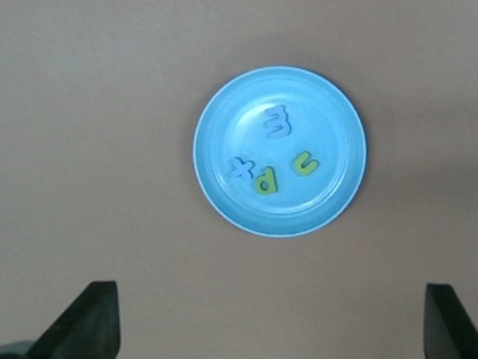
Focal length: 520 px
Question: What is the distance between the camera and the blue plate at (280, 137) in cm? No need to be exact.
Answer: Around 62 centimetres.

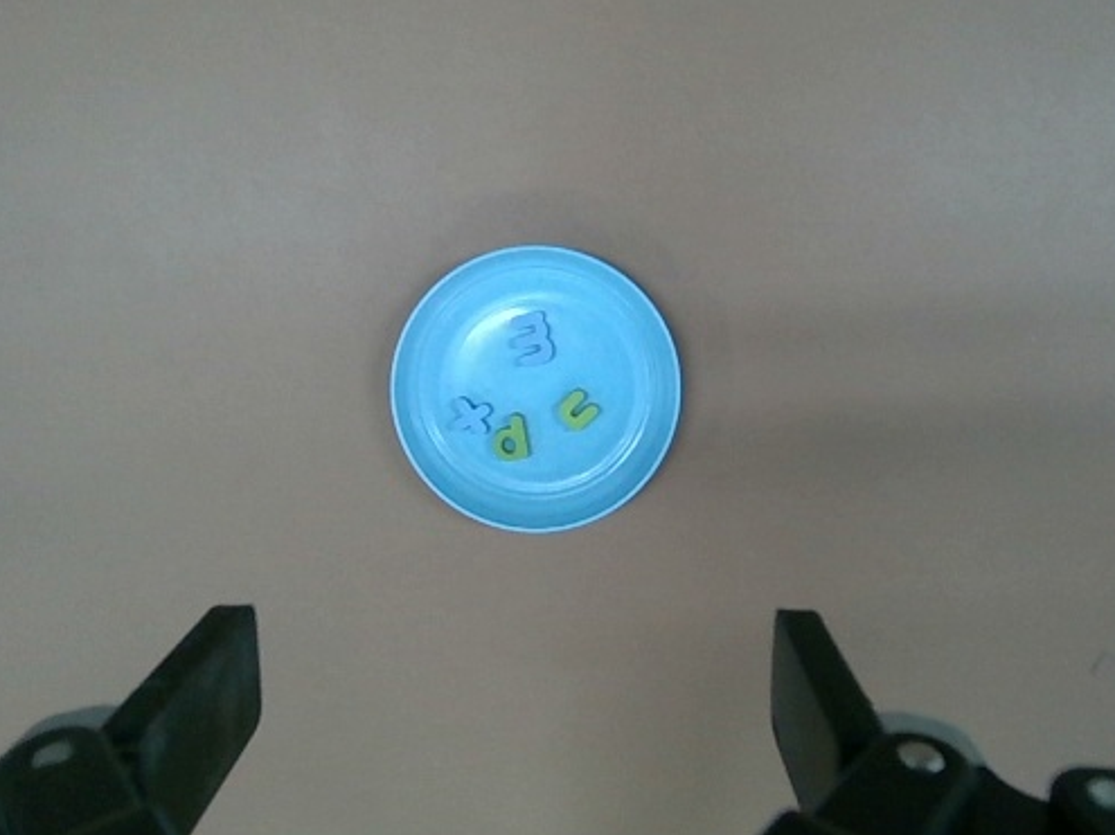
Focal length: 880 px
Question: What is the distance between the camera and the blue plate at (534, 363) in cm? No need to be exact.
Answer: Around 62 centimetres.

